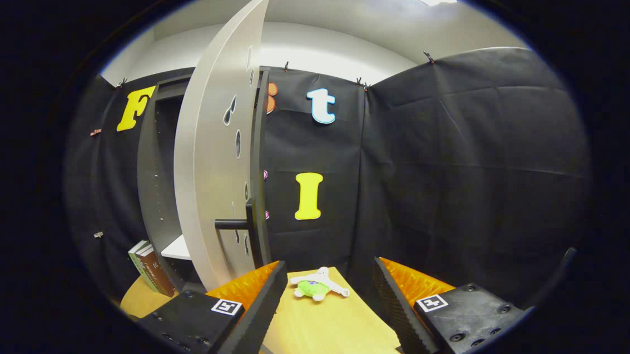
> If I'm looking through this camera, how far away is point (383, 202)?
43.2 inches, roughly.
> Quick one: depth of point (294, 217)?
Depth: 44.4 inches.
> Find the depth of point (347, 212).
Estimated at 49.7 inches.
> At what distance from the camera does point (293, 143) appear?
I'd say 43.4 inches.
